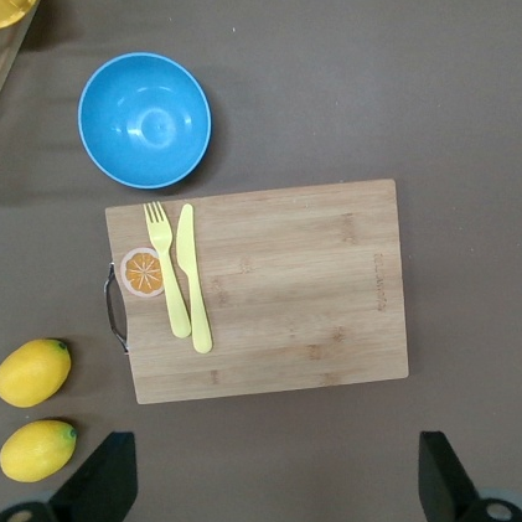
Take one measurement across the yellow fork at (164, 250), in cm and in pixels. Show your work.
Physical size ≈ 15.7 cm
Edges: (153, 202), (185, 336)
Size in the image = √((185 - 153)² + (336 - 202)²) = 138 px
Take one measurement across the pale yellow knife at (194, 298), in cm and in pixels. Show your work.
Physical size ≈ 16.8 cm
Edges: (181, 209), (202, 353)
Size in the image = √((202 - 181)² + (353 - 209)²) = 146 px
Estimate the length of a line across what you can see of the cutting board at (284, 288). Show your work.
Physical size ≈ 32.2 cm
Edges: (124, 304), (400, 278)
Size in the image = √((400 - 124)² + (304 - 278)²) = 277 px
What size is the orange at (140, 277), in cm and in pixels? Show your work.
Physical size ≈ 5.5 cm
Edges: (137, 248), (143, 296)
Size in the image = √((143 - 137)² + (296 - 248)²) = 48 px
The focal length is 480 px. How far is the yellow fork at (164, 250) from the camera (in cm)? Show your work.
Distance from the camera = focal length · physical size / size in the image = 480 · 15.7 / 138 = 54.6 cm
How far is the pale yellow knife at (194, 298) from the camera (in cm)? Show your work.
Distance from the camera = focal length · physical size / size in the image = 480 · 16.8 / 146 = 55.2 cm
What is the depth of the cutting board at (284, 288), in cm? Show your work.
Distance from the camera = focal length · physical size / size in the image = 480 · 32.2 / 277 = 55.8 cm
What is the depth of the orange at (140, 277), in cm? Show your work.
Distance from the camera = focal length · physical size / size in the image = 480 · 5.5 / 48 = 55.0 cm
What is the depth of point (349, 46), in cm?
53.4
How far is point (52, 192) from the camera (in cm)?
54.8
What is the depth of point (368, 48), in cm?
53.5
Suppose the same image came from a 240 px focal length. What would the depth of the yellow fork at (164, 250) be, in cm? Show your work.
Distance from the camera = focal length · physical size / size in the image = 240 · 15.7 / 138 = 27.3 cm
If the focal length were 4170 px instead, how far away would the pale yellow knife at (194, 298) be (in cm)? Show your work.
Distance from the camera = focal length · physical size / size in the image = 4170 · 16.8 / 146 = 479.8 cm
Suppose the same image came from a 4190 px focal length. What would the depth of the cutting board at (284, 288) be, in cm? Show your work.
Distance from the camera = focal length · physical size / size in the image = 4190 · 32.2 / 277 = 487.1 cm
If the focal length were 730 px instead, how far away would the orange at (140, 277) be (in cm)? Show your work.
Distance from the camera = focal length · physical size / size in the image = 730 · 5.5 / 48 = 83.6 cm
